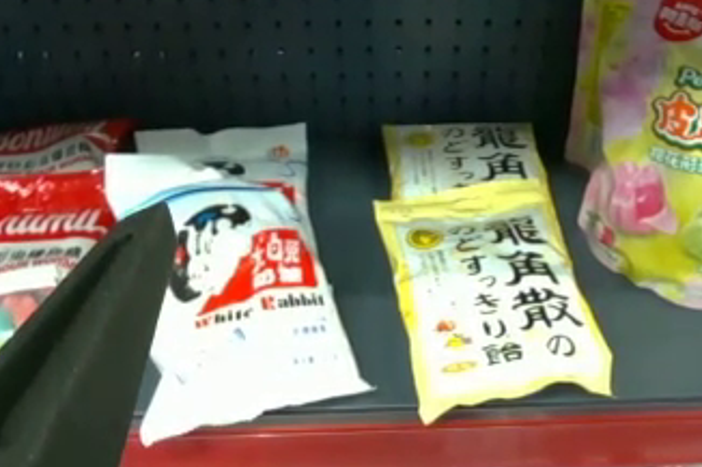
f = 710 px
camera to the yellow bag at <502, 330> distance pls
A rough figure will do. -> 43 centimetres
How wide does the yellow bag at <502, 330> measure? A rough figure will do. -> 11 centimetres
